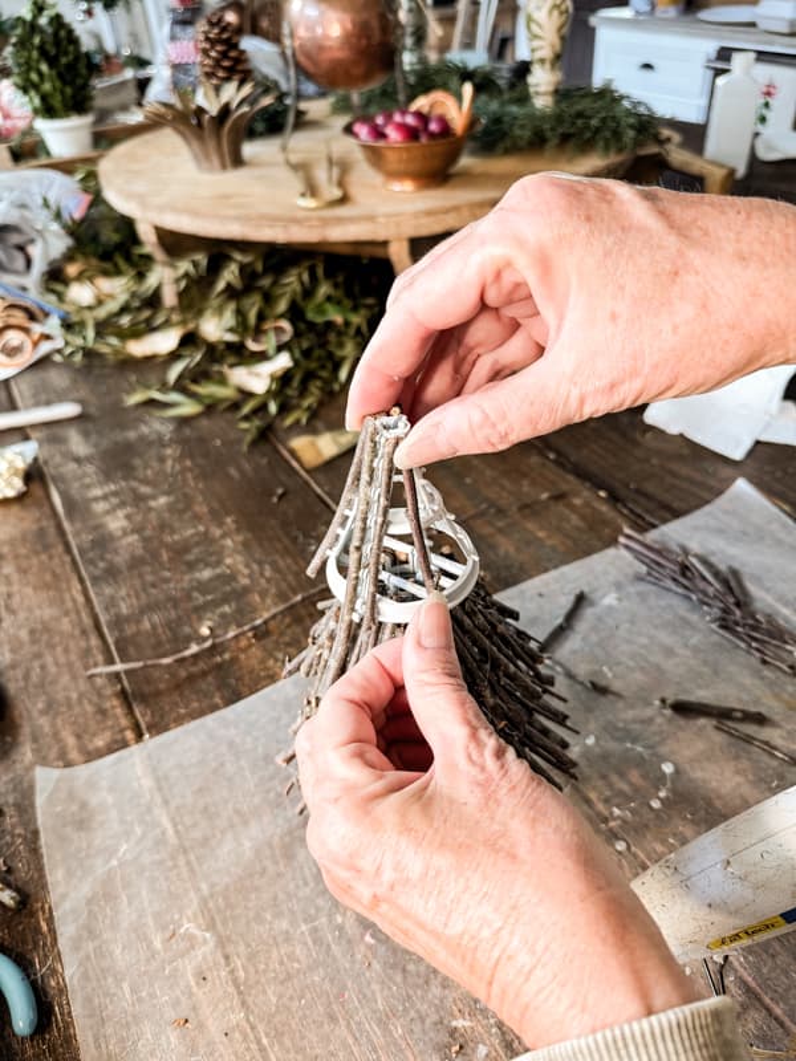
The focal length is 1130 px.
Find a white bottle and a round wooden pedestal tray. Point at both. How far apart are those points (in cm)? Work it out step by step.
White bottle: pixel (734, 114), depth ≈ 138.2 cm
Round wooden pedestal tray: pixel (275, 192), depth ≈ 123.4 cm
Offset across the image ≈ 56.3 cm
Depth offset = 138.2 − 123.4 = 14.8 cm
Total distance = √(offset across the image² + depth offset²) = √(56.3² + 14.8²) = 58.2 cm
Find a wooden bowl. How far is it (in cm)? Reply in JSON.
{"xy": [413, 161], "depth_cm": 118.1}
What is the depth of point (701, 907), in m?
0.679
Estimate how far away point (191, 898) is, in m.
0.757
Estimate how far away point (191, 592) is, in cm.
94.6
